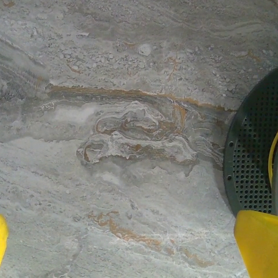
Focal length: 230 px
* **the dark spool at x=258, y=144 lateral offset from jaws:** 12.3 centimetres to the right.
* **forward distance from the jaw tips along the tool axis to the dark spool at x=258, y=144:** 11.0 centimetres.
